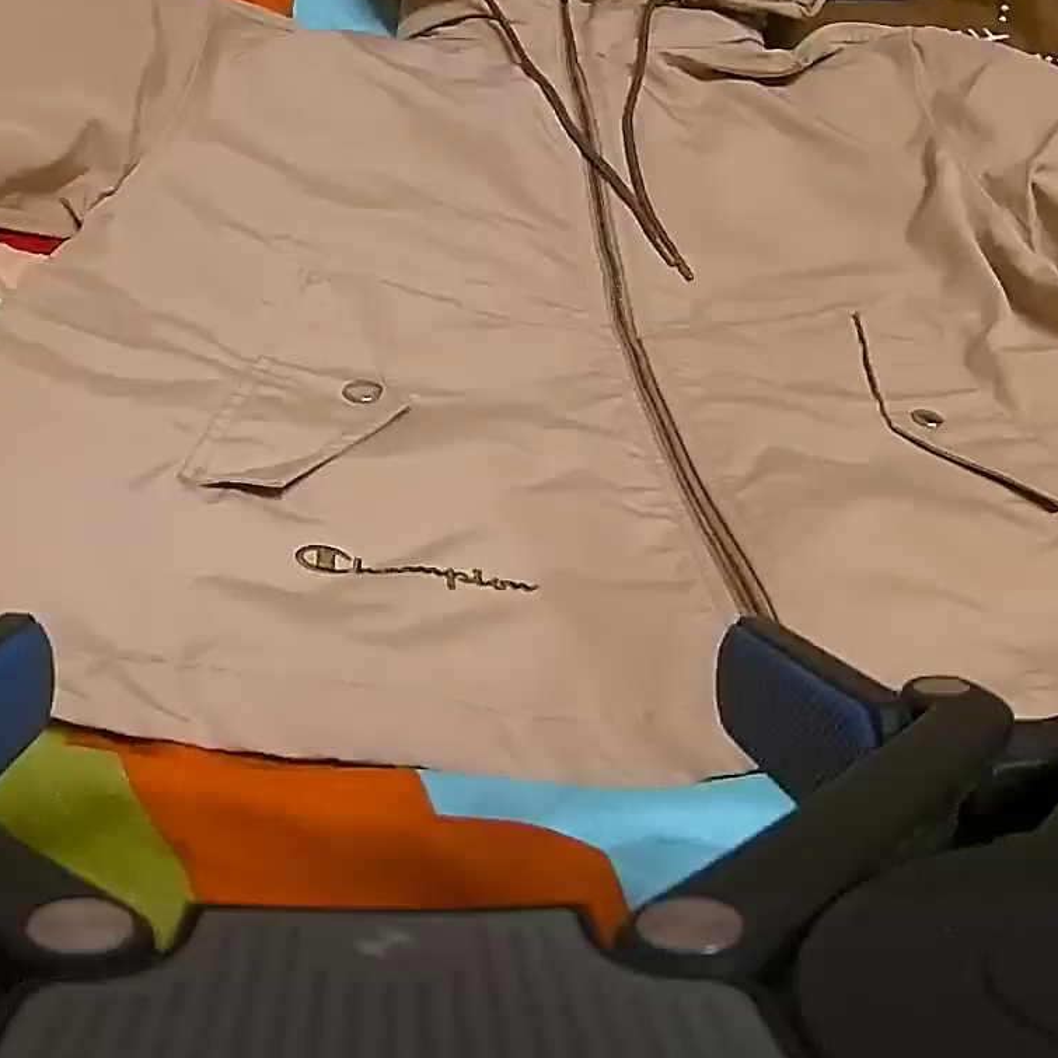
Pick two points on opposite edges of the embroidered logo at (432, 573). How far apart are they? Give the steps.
Physical size ≈ 7.7 cm
Endpoints: (296, 555), (537, 588)
Size in the image = √((537 - 296)² + (588 - 555)²) = 243 px
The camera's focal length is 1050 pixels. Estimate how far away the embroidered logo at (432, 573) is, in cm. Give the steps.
Depth = focal length · physical size / size in the image = 1050 · 7.7 / 243 = 33.3 cm
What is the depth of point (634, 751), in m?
0.267
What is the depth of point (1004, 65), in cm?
55.7
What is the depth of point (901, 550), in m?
0.323
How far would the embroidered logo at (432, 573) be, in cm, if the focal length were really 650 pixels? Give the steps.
Depth = focal length · physical size / size in the image = 650 · 7.7 / 243 = 20.6 cm
